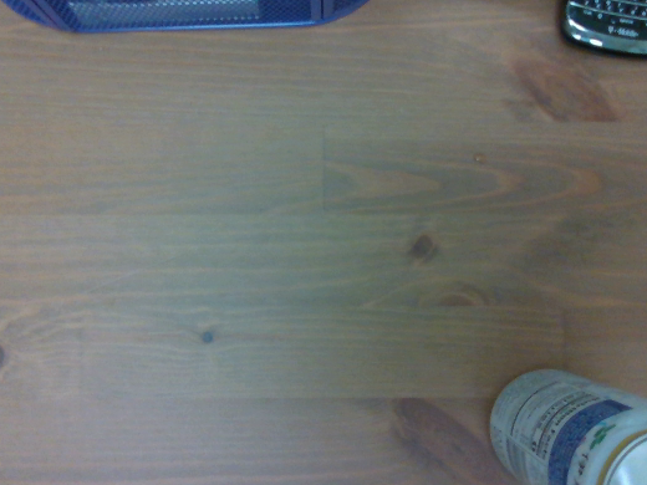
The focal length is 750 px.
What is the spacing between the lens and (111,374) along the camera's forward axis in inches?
13.97

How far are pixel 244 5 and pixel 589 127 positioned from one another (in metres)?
0.17

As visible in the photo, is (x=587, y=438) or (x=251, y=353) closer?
(x=587, y=438)

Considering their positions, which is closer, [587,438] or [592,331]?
[587,438]

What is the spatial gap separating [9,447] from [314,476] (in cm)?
14.4

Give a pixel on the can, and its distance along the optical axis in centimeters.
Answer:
(602, 457), 24.4 centimeters

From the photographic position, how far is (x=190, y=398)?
35.4 centimetres

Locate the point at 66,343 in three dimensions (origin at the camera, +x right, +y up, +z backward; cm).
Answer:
(-12.1, -4.8, -35.5)

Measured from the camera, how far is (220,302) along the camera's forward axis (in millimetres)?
357

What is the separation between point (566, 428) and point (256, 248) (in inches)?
6.27

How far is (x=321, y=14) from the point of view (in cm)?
35.7

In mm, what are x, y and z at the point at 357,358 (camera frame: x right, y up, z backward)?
(16, -55, -357)

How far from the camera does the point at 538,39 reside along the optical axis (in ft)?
1.21

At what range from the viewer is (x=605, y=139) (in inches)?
14.39

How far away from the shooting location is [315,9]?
1.157ft

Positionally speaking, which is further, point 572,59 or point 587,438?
point 572,59

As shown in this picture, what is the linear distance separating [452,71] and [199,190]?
13.5cm

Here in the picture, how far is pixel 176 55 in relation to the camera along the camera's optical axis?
36.4 centimetres
